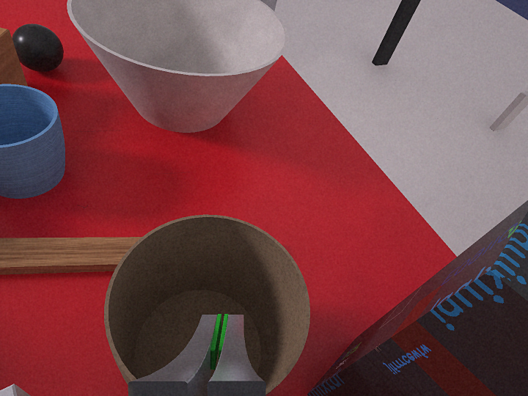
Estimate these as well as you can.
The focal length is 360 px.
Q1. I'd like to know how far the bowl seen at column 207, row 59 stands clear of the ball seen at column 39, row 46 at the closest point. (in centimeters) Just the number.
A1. 5.0

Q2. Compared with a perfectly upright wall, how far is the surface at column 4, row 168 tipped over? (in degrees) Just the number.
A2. 3

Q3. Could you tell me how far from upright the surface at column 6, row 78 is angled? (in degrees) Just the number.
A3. 0

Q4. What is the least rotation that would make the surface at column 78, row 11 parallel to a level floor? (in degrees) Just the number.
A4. 66

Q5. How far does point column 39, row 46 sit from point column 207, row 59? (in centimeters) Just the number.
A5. 14.8

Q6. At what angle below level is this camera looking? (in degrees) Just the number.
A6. 49

